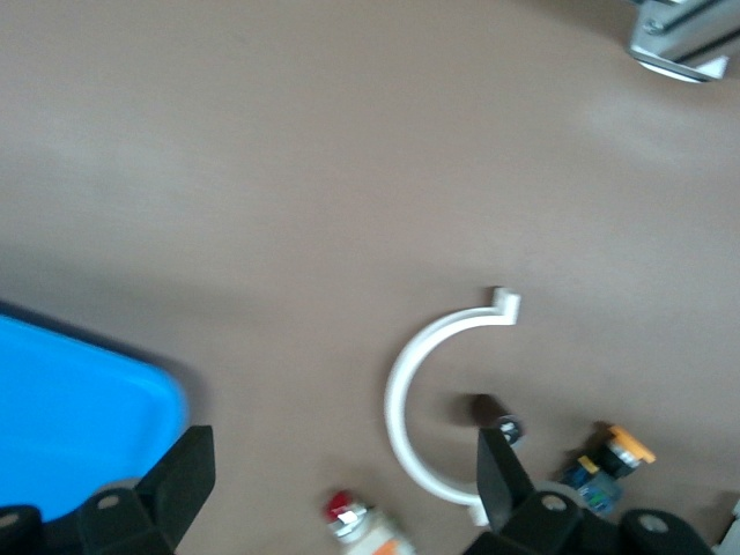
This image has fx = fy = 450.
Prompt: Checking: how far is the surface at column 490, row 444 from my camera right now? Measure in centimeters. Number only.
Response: 13.5

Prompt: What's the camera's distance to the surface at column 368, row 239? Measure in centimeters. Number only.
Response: 36.1

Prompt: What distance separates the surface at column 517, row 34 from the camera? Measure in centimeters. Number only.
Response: 35.5

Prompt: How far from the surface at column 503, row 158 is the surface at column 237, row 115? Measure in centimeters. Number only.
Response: 21.3

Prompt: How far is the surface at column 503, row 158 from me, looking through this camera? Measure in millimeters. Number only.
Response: 364

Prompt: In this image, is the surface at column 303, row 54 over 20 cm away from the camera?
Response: Yes.

